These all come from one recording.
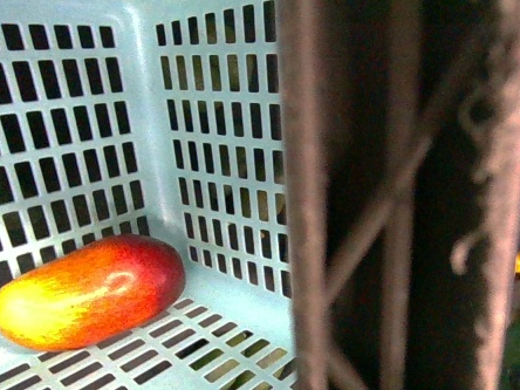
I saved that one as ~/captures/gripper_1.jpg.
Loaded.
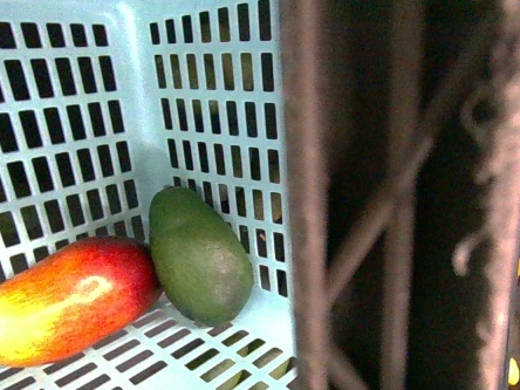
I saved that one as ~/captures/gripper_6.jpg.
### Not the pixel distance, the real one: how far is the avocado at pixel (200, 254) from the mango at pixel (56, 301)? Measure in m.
0.080 metres

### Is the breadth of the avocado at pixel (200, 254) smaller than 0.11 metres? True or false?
True

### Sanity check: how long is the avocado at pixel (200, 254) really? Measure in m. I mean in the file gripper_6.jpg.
0.092 metres

